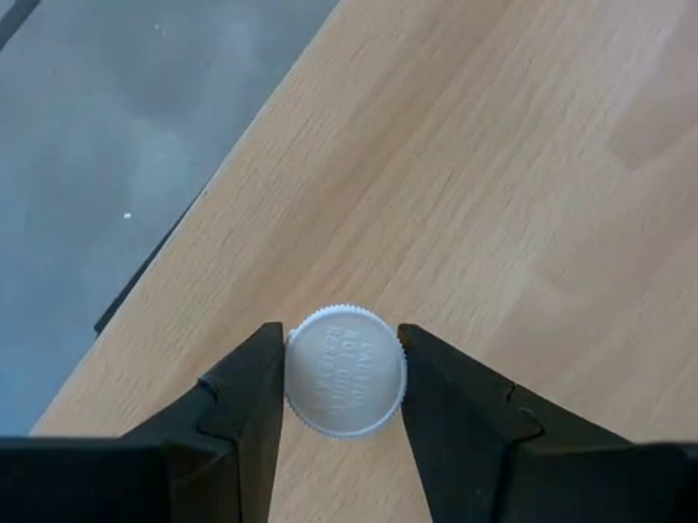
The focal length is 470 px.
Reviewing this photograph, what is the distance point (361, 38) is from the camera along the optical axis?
188mm

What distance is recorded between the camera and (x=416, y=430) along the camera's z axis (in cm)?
9.3

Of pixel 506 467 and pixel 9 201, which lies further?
pixel 9 201

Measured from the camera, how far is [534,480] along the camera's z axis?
0.188 ft

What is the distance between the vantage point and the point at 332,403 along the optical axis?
96 mm

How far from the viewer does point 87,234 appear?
1.03 m

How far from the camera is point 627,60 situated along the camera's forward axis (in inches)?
7.19

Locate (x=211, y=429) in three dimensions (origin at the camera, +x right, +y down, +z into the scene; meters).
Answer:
(-0.018, 0.022, 0.059)

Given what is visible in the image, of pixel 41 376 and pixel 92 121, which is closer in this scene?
pixel 41 376

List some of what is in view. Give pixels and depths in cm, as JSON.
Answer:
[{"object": "white cap", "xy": [343, 369], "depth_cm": 9.7}]

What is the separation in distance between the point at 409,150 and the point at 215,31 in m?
1.14

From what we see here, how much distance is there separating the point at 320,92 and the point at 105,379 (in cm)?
13.3

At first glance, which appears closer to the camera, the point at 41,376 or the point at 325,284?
the point at 325,284

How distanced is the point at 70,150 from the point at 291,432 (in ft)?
3.81

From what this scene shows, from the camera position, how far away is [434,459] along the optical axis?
0.278 ft

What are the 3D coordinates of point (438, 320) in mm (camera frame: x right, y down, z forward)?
(30, 20, 162)

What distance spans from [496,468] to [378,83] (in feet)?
0.50

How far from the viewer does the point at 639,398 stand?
0.513ft
